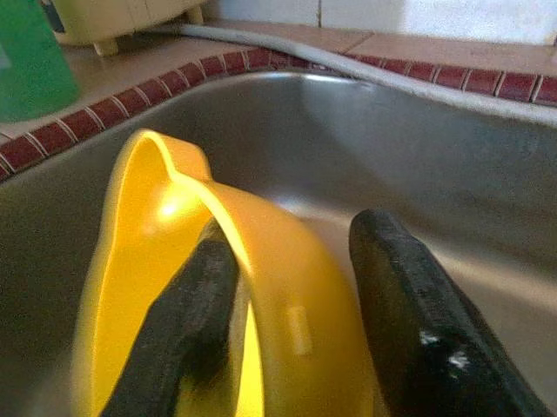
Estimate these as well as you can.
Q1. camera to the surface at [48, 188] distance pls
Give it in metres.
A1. The camera is 0.204 metres from the surface at [48, 188].

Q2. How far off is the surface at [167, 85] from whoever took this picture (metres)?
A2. The surface at [167, 85] sits about 0.252 metres away.

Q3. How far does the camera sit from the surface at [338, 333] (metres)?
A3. Close to 0.075 metres.

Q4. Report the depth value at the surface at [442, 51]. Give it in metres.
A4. The depth is 0.247 metres.

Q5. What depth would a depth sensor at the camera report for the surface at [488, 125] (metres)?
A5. The surface at [488, 125] sits about 0.205 metres away.

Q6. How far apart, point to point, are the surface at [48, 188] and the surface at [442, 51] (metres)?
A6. That's roughly 0.271 metres.

